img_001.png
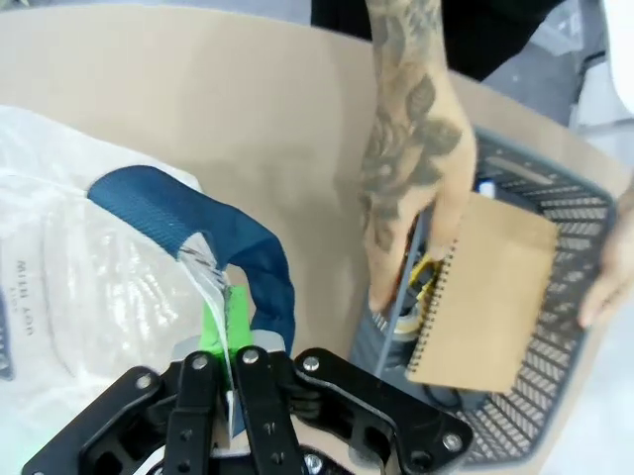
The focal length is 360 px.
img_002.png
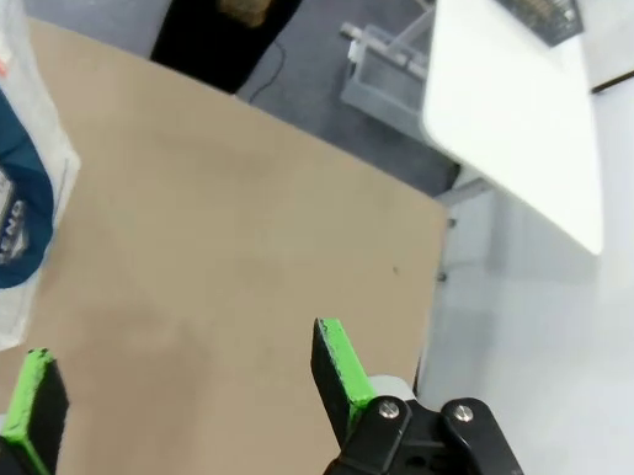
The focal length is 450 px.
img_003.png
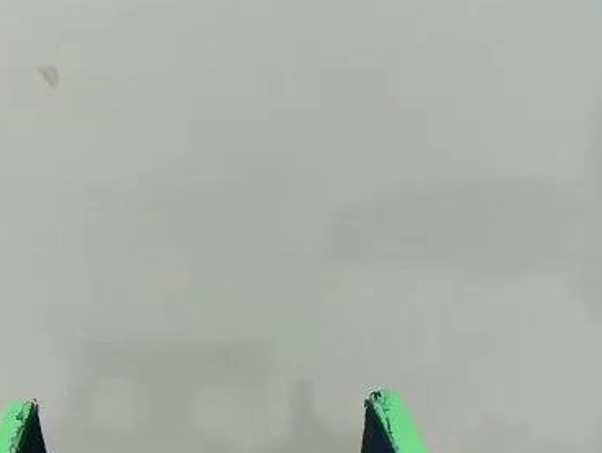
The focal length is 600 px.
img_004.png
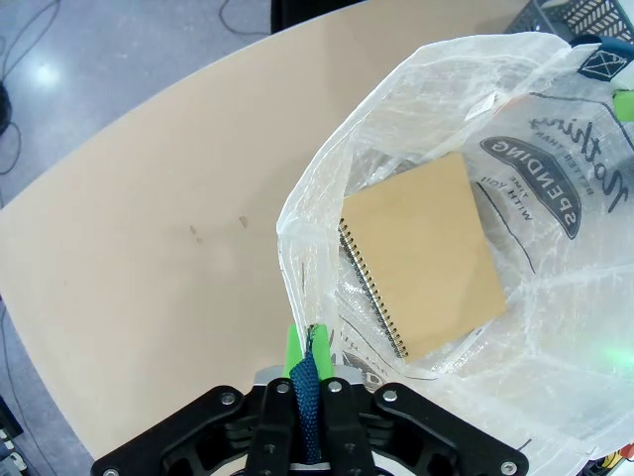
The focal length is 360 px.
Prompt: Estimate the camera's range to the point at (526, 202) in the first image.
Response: 354mm

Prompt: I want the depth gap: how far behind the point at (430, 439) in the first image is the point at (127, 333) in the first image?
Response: 202mm

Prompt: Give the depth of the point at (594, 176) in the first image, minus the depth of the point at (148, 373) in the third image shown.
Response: 109mm

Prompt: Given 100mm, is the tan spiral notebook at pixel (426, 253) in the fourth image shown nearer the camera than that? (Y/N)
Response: N

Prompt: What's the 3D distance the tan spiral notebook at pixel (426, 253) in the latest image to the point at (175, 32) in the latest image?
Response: 1510mm

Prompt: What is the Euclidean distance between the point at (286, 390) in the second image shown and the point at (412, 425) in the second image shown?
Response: 445mm

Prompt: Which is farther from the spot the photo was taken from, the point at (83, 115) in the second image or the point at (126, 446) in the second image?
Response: the point at (83, 115) in the second image

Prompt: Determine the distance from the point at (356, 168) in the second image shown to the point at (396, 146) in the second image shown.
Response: 1224mm

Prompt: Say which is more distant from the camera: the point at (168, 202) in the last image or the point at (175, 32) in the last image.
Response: the point at (175, 32) in the last image

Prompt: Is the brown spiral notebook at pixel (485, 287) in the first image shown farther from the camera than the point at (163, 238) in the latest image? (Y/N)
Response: N

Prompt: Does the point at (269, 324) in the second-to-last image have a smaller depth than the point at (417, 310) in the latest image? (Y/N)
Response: Y

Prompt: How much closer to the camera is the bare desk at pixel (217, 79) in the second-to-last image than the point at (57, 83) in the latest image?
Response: 971mm

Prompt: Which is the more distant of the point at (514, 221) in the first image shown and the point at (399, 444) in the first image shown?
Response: the point at (514, 221) in the first image shown

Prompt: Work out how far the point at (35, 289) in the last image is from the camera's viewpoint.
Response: 374mm

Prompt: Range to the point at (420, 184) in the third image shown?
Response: 266mm

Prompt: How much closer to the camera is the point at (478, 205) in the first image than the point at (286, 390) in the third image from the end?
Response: 198mm

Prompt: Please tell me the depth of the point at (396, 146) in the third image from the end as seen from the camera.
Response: 1789mm

